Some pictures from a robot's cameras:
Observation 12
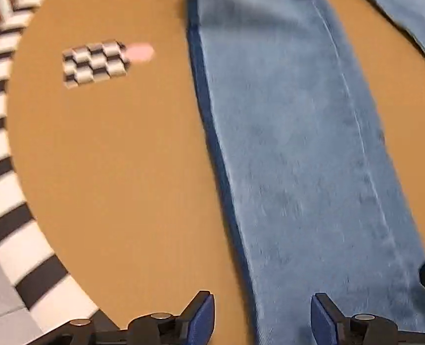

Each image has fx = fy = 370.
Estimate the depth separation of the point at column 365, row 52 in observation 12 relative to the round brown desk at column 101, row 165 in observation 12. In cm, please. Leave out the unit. 12.1
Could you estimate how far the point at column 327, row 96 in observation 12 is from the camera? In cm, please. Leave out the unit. 27.6
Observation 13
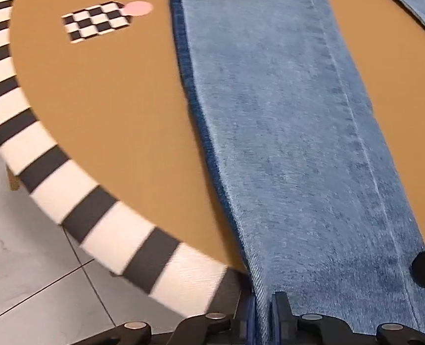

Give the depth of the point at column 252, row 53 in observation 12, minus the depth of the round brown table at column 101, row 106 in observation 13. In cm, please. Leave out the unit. 6.7
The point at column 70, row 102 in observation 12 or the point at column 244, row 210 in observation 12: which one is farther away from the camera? point at column 70, row 102 in observation 12
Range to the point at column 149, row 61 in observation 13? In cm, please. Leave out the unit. 25.5
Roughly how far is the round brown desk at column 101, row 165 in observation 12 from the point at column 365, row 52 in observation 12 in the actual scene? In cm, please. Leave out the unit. 28.4
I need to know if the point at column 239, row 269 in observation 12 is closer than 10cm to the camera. no
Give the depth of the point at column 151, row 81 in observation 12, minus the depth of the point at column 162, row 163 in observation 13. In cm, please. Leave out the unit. 7.3
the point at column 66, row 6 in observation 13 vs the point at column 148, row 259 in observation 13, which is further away point at column 66, row 6 in observation 13
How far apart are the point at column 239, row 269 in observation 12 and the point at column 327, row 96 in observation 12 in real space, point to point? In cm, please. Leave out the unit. 15.7
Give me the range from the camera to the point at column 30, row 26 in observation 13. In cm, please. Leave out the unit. 27.1
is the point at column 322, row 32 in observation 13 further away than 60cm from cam no
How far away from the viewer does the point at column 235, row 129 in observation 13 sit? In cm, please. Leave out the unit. 21.7
